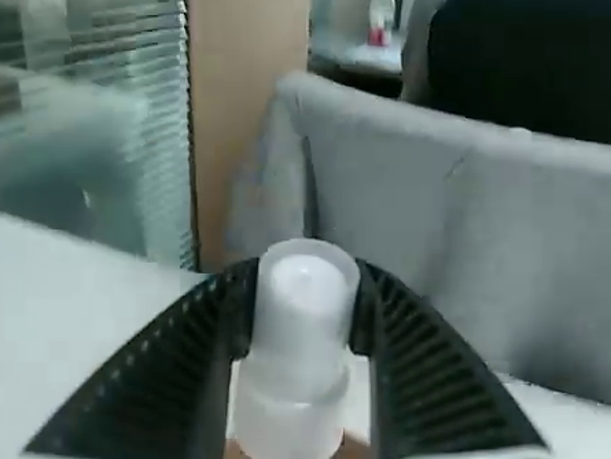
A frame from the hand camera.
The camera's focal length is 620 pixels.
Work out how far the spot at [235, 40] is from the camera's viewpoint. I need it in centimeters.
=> 115.8 centimeters
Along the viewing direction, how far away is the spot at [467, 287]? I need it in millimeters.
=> 544 millimeters
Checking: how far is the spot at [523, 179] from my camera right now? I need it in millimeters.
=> 491 millimeters
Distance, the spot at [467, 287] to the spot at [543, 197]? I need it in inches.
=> 4.1 inches
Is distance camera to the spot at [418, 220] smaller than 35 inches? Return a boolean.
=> true
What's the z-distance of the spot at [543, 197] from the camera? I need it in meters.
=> 0.492 meters
